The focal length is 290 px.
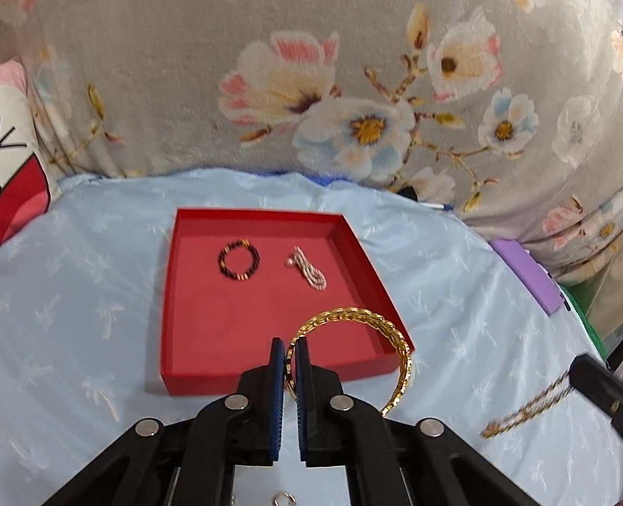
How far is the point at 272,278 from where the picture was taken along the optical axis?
1.217ft

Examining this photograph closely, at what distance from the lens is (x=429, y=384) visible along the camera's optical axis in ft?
0.978

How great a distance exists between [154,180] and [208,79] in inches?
8.04

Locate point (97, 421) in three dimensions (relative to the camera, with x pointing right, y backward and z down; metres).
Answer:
(-0.186, -0.172, 0.147)

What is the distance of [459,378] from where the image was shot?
0.313m

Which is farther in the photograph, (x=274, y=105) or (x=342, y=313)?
(x=274, y=105)

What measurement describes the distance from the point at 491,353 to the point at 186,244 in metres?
0.474

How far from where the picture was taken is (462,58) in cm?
37.0

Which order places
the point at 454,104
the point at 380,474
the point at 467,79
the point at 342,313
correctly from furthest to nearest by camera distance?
the point at 454,104, the point at 467,79, the point at 342,313, the point at 380,474

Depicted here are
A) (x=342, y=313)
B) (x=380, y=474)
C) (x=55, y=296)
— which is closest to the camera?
(x=380, y=474)

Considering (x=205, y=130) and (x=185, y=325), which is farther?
(x=205, y=130)

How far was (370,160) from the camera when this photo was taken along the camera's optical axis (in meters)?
0.547

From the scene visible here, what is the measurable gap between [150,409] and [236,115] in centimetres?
43.6

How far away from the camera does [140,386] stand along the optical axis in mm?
215

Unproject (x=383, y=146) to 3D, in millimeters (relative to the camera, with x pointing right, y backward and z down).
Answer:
(140, -523, -204)

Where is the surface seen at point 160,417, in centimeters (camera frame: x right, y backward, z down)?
(-13.0, -20.0, 14.3)

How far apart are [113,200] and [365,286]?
0.407 m

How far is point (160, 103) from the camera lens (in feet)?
1.248

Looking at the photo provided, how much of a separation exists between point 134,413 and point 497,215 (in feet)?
2.569

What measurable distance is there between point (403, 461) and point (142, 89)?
1.707ft

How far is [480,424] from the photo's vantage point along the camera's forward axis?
26.2 centimetres

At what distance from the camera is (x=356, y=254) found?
0.395 meters

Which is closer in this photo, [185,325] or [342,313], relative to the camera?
[342,313]
